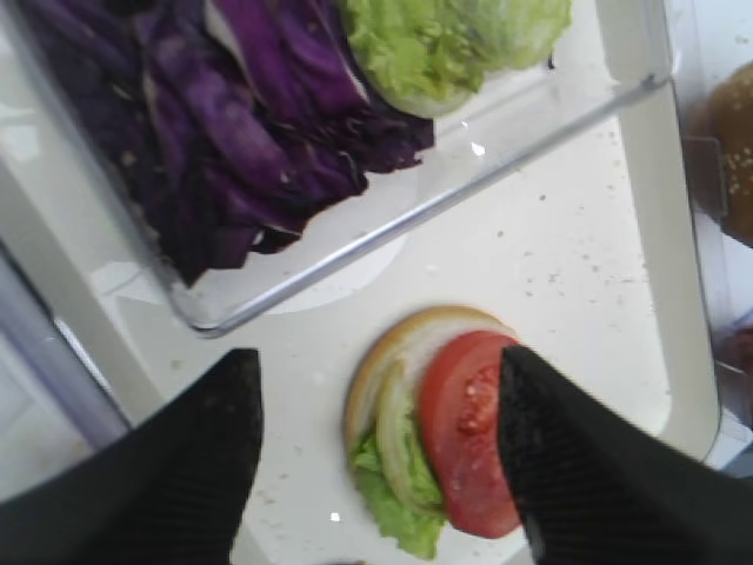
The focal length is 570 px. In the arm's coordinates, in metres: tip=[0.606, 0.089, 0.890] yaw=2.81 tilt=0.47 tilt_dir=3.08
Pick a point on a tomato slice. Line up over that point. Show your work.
Tomato slice: pixel (459, 394)
Where the gripper would land: (255, 269)
Gap right in the image ≈ 0.069 m
Gap up in the image ≈ -0.051 m
Image right, in the arm's axes = (cos(yaw), sin(yaw)) = (cos(2.81), sin(2.81)) = (-0.946, 0.326)
Image up, in the arm's axes = (-sin(yaw), cos(yaw)) = (-0.326, -0.946)
Move = gap right × image right + gap up × image up = 0.069 × (-0.946, 0.326) + (-0.051) × (-0.326, -0.946) = (-0.049, 0.071) m
New position = tip + move = (0.606, 0.089) + (-0.049, 0.071) = (0.557, 0.160) m
Length of the move = √((-0.049)² + 0.071²) = 0.086 m
Lined up before the move (within 0.02 m)? 0.086 ≥ 0.02, so no
